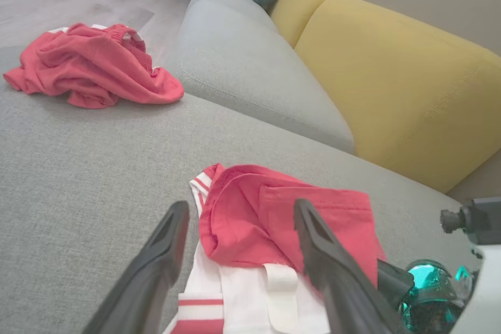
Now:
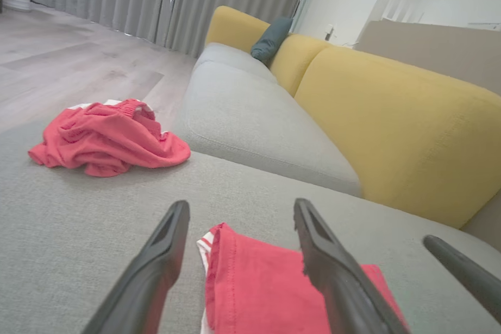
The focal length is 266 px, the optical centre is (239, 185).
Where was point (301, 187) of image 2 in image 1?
[297, 139]
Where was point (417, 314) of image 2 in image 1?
[400, 264]
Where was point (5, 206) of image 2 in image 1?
out of view
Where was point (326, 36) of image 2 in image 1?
out of view
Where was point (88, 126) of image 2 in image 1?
[71, 48]
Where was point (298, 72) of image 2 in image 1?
[300, 21]
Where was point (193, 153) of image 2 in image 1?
[186, 95]
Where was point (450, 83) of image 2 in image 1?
[460, 43]
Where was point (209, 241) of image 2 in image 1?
[203, 183]
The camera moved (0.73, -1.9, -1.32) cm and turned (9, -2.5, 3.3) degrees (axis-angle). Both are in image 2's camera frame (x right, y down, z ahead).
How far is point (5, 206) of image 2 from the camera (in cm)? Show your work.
Same point in image 1: out of view, so can't triangulate
Estimated depth ≈ 25.1 cm
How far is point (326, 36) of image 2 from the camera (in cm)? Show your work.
Same point in image 1: out of view, so can't triangulate
Estimated depth ≈ 216.5 cm
